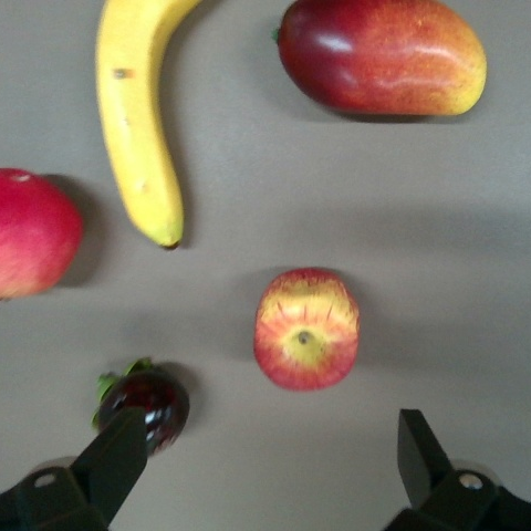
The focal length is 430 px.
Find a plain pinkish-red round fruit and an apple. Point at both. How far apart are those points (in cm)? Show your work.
Plain pinkish-red round fruit: at (11, 227), depth ≈ 24.0 cm
Apple: at (306, 334), depth ≈ 24.9 cm
Gap in the image plane ≈ 17.8 cm
Depth gap = 24.9 − 24.0 = 0.9 cm
Straight-line distance = √(gap in the image plane² + depth gap²) = √(17.8² + 0.9²) = 17.8 cm
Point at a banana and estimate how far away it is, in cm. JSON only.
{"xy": [136, 28], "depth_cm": 24.6}
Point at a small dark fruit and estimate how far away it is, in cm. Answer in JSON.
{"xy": [146, 386], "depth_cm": 28.7}
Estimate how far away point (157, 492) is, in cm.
34.3
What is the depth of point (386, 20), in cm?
22.2
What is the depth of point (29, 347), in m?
0.32
